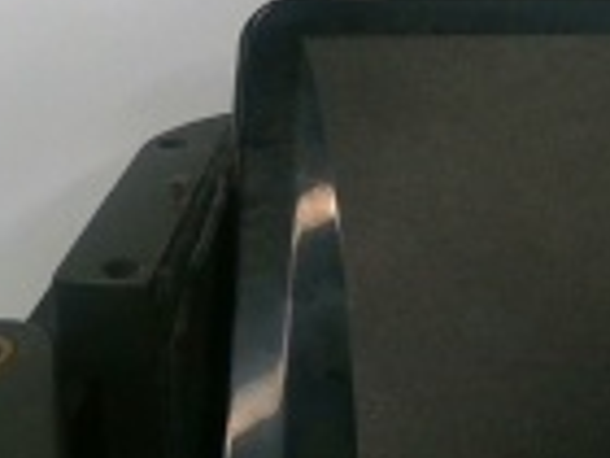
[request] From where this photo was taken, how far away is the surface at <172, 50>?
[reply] 130 millimeters.
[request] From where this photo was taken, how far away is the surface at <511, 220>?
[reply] 85 millimeters.
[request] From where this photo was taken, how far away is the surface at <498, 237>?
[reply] 85 millimeters.
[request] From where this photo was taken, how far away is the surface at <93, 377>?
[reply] 75 millimeters.
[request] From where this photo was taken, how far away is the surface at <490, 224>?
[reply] 85 millimeters.
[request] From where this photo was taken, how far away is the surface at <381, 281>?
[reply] 84 millimeters.
